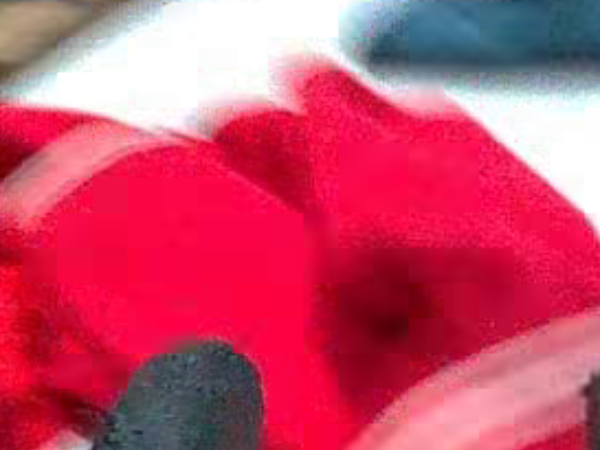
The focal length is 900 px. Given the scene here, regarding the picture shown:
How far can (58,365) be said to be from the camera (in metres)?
0.275

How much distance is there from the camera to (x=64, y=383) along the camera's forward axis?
0.272 metres

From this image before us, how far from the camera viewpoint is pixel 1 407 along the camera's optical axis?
25.9 cm

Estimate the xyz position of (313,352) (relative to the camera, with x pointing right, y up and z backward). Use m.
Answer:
(0.004, -0.034, -0.235)

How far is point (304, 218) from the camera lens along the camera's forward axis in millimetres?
290

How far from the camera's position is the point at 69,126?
35.6cm

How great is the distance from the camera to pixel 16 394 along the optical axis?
26.9 centimetres

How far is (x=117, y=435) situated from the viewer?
7.7 cm

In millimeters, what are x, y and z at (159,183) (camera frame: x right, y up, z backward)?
(-45, 13, -299)

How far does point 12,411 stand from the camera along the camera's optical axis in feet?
0.865

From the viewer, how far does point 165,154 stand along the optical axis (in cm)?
31.0

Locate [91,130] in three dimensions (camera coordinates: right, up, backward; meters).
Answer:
(-0.076, 0.034, -0.342)
